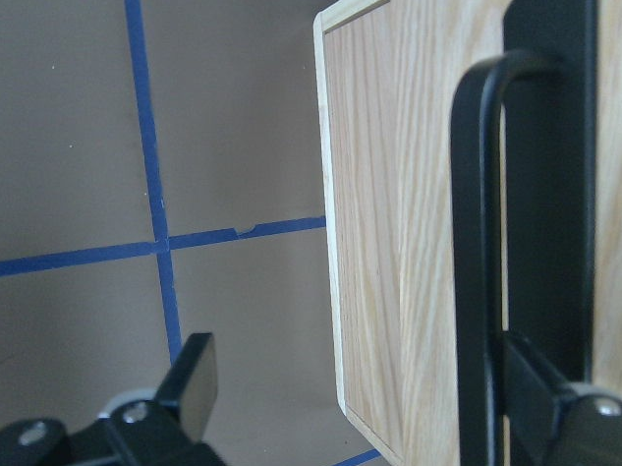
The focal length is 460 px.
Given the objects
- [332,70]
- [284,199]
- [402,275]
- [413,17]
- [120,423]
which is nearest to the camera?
[120,423]

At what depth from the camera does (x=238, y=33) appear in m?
0.330

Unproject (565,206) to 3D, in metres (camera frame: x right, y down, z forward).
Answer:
(0.078, -0.008, 0.140)

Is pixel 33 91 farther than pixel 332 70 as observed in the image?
No

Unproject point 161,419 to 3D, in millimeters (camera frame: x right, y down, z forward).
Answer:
(-32, 40, 99)

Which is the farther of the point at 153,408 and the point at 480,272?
the point at 480,272

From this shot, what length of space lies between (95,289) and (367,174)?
0.666 feet

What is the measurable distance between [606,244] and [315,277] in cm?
26.8

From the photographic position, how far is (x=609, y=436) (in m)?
0.088

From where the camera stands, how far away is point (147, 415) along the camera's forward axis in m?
0.099

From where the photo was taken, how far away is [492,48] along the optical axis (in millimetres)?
185

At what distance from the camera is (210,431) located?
0.373 m

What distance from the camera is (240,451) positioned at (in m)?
0.388

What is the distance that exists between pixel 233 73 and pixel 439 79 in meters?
0.168

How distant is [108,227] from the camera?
317 mm

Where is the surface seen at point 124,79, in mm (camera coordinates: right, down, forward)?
(-123, -102, 305)

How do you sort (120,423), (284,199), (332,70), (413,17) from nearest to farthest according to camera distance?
1. (120,423)
2. (413,17)
3. (332,70)
4. (284,199)

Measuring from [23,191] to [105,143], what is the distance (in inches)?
2.29

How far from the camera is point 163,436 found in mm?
91

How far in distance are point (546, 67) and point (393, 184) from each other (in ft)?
0.472

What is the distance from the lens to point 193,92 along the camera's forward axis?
32.4 cm

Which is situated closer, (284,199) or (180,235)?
(180,235)

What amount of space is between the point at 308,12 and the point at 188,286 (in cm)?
22.5
